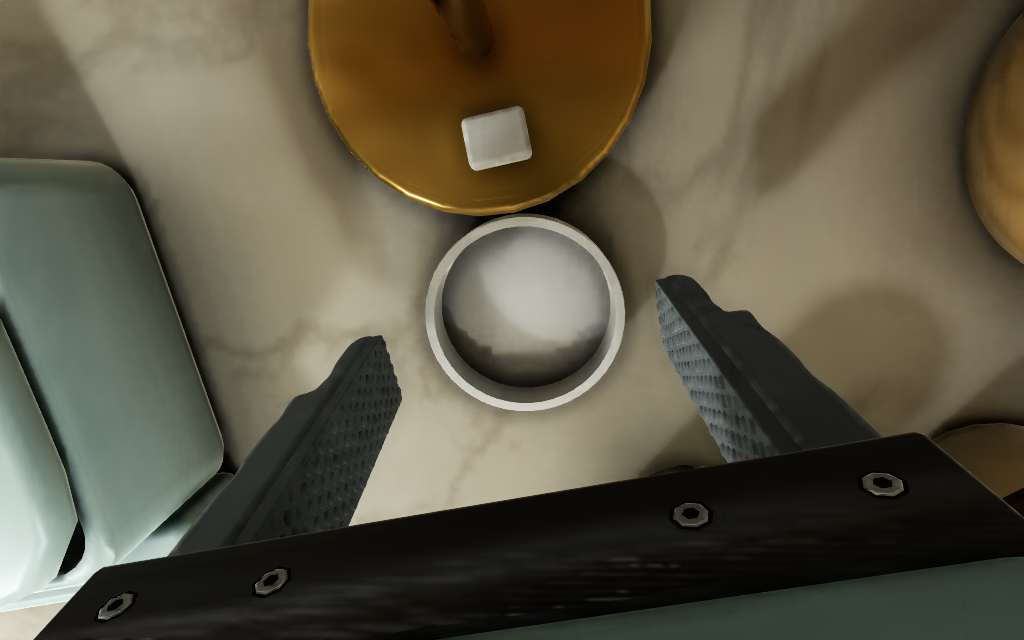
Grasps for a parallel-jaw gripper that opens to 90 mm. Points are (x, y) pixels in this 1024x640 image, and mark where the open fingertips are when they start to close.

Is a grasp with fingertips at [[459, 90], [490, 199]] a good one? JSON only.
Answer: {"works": false, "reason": "blocked"}

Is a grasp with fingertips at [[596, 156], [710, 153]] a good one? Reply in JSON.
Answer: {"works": false, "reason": "misses"}

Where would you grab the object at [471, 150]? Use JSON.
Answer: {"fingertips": [[444, 145], [549, 135]]}

